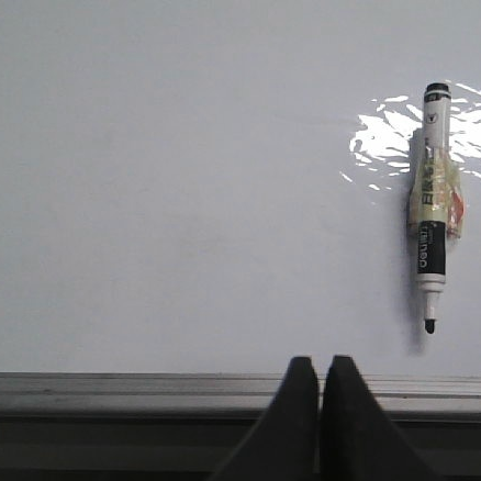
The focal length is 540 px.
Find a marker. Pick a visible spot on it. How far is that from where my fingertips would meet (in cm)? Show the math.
Where the fingertips would meet: pixel (319, 395), depth ≈ 11.6 cm
Marker: pixel (434, 205), depth ≈ 28.5 cm
Forward = object depth − fingertip depth = 28.5 − 11.6 = 16.9 cm
Right of the fingertips ≈ 6.0 cm
Down from the fingertips ≈ -5.2 cm
Total distance = √(forward² + right² + down²) = √(16.9² + 6.0² + (-5.2)²) = 18.7 cm
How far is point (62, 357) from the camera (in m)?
0.283
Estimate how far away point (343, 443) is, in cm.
8.0
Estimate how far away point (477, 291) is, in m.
0.299
